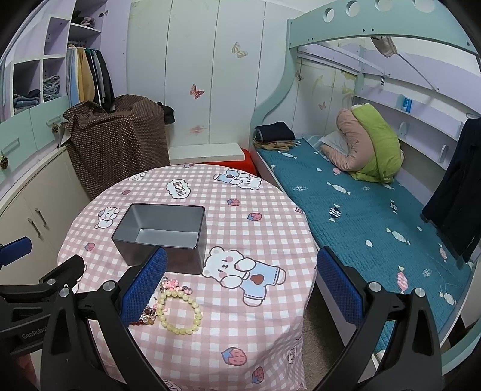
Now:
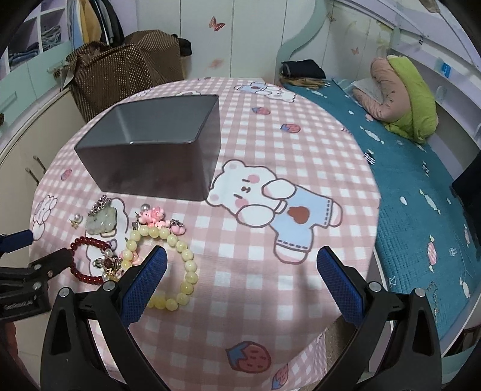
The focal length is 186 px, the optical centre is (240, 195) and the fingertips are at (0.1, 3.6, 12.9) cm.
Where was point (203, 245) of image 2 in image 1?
[203, 299]
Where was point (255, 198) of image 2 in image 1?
[231, 271]
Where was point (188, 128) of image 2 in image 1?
[186, 228]
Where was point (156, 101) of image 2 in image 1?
[162, 207]
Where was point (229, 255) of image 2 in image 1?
[218, 304]
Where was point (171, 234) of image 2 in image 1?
[185, 294]
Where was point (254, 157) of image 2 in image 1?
[229, 243]
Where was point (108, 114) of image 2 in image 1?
[127, 212]
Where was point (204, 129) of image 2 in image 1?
[199, 237]
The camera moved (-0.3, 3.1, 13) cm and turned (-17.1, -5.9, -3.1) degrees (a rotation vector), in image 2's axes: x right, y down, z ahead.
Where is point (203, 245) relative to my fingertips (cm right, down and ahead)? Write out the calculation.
Match in image 1: (203, 299)
Lens distortion: too large to triangulate
Depth ≈ 14.9 cm
Right of the camera ≈ -3.1 cm
Down from the camera ≈ 4.2 cm
From the fingertips = (right, down, depth) − fingertips = (-3.1, 4.2, 14.9) − (0.1, 3.6, 12.9) = (-3.2, 0.6, 2.0) cm
Between the fingers? no
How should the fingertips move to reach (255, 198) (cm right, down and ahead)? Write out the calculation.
Match in image 1: (231, 271)
Lens distortion: too large to triangulate
Depth ≈ 17.9 cm
Right of the camera = (x − centre x) × depth / focal length = (255 − 240) × 17.9 / 186 = 1.4 cm
Down from the camera = (y − centre y) × depth / focal length = (198 − 195) × 17.9 / 186 = 0.3 cm
From the fingertips = (right, down, depth) − fingertips = (1.4, 0.3, 17.9) − (0.1, 3.6, 12.9) = (1.3, -3.3, 5.0) cm
Between the fingers? no
